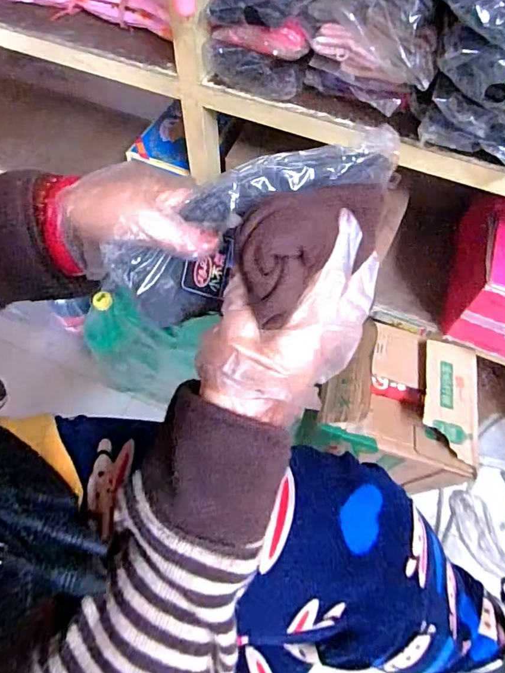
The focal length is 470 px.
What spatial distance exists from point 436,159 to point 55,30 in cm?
50.8

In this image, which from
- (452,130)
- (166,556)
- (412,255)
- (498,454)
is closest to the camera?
(166,556)

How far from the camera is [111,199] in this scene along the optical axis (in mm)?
279

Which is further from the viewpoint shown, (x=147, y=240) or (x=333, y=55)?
(x=333, y=55)

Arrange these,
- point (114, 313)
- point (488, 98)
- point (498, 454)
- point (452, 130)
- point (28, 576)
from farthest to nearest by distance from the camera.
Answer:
point (498, 454) > point (114, 313) > point (452, 130) > point (488, 98) > point (28, 576)

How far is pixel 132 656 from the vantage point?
25.9 cm

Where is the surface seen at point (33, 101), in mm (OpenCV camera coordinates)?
(-530, -582, 1028)

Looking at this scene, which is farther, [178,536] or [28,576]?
[28,576]

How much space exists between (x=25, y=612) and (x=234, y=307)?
0.653 feet

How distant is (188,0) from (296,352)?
337 millimetres

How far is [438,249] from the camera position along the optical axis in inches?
26.69

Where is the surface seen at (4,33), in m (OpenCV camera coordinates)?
(-0.332, -0.411, 0.545)

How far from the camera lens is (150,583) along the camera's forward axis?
0.873ft

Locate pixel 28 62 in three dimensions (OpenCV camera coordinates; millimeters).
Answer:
(-528, -657, 977)

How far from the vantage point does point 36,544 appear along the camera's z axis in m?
0.342

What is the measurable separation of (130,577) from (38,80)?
1131mm

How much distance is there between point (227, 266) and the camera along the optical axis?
0.997 feet

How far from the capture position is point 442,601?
1.595 ft

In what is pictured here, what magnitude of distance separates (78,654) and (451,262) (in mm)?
609

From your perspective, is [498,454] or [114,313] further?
[498,454]

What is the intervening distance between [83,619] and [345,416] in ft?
1.536

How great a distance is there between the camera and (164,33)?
20.18 inches

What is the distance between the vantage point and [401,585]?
405 mm
